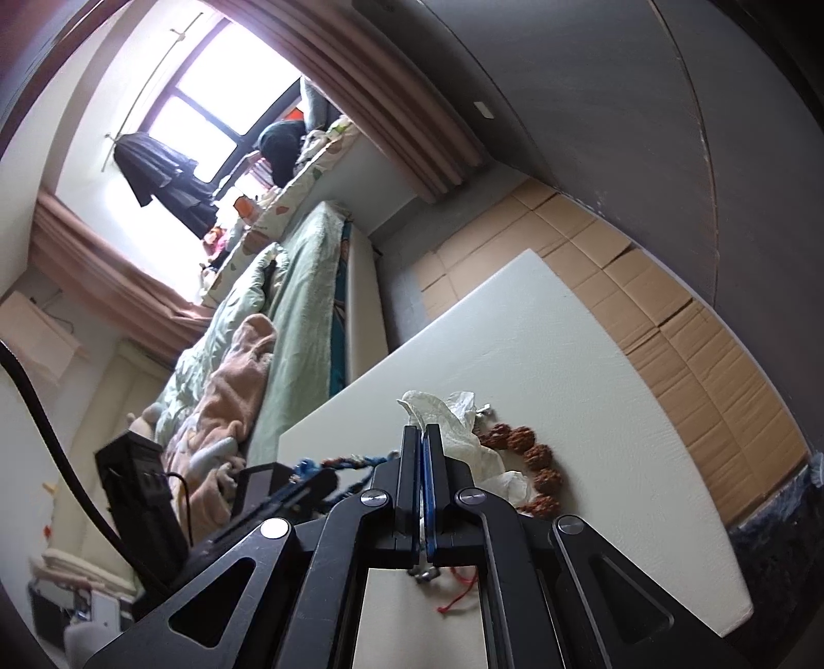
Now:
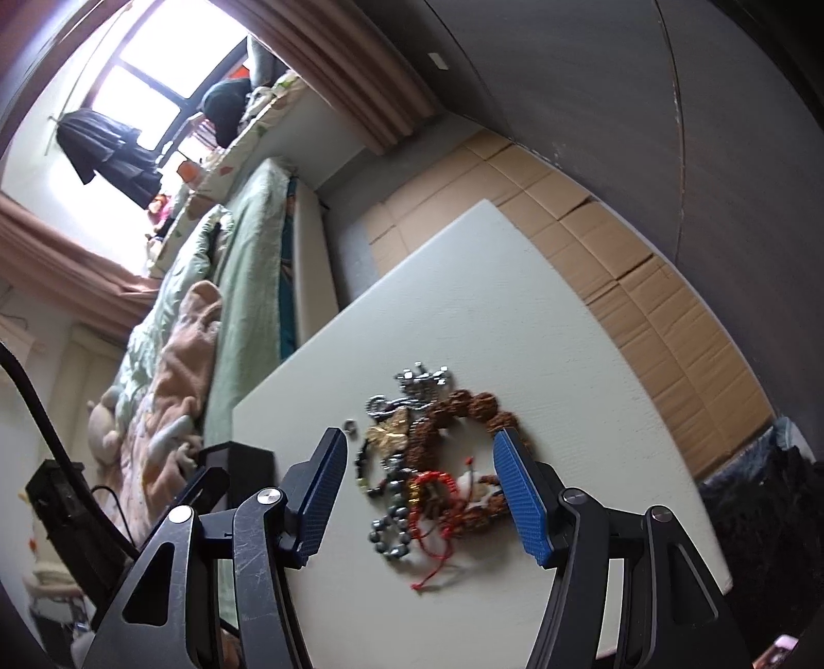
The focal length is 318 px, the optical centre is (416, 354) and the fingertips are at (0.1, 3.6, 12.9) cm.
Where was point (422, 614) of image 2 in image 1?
[444, 636]
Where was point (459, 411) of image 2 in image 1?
[498, 443]
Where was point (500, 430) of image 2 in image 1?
[535, 460]
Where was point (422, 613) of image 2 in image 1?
[444, 635]
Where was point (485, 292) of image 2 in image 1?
[528, 337]
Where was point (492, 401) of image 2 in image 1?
[529, 434]
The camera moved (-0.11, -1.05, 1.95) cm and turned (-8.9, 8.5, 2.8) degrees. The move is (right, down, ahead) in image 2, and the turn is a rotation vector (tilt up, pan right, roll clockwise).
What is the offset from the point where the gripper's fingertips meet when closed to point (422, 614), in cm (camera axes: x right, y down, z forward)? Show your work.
Match in image 1: (444, 636)
Lens distortion: too large to triangulate
Depth ≈ 16.7 cm
Right of the camera ≈ 0.4 cm
Down from the camera ≈ 18.2 cm
Offset = (right, down, depth) − fingertips = (0.4, 18.2, 16.7) − (0.1, 3.6, 12.9) = (0.3, 14.6, 3.8) cm
Would closing now pinch that exact spot? no
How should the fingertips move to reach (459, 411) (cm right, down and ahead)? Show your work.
Match in image 1: (498, 443)
Lens distortion: too large to triangulate
Depth ≈ 20.2 cm
Right of the camera = (x − centre x) × depth ÷ focal length = (459 − 416) × 20.2 ÷ 318 = 2.7 cm
Down from the camera = (y − centre y) × depth ÷ focal length = (411 − 354) × 20.2 ÷ 318 = 3.6 cm
Offset = (right, down, depth) − fingertips = (2.7, 3.6, 20.2) − (0.1, 3.6, 12.9) = (2.6, 0.0, 7.3) cm
Would closing now pinch that exact spot? no
